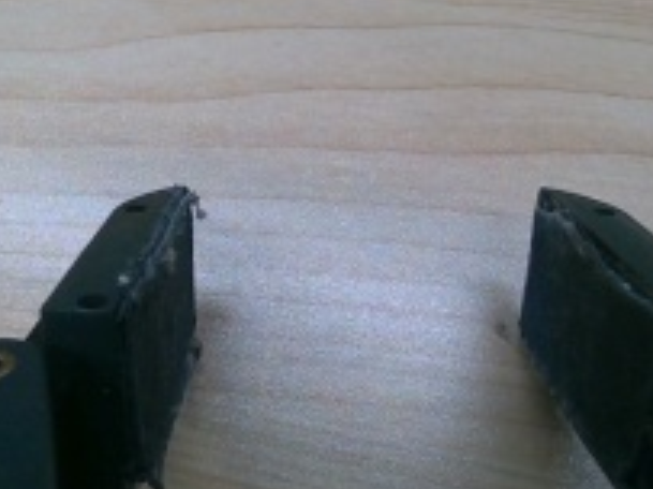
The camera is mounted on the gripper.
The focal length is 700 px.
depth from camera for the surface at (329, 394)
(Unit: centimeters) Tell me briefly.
The depth of the surface at (329, 394) is 10.6 cm.
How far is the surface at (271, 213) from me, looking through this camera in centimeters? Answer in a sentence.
In this image, the depth of the surface at (271, 213) is roughly 11.9 cm.
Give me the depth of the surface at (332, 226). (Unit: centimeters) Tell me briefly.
The scene depth at the surface at (332, 226) is 11.8 cm.
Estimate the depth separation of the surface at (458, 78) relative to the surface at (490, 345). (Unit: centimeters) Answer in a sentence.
Measured from the camera, the surface at (458, 78) sits behind the surface at (490, 345) by 2.4 cm.
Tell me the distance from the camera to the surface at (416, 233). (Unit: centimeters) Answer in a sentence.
From the viewpoint of this photo, the surface at (416, 233) is 11.8 cm away.
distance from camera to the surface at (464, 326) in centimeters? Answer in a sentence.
Looking through the camera, the surface at (464, 326) is about 11.1 cm away.
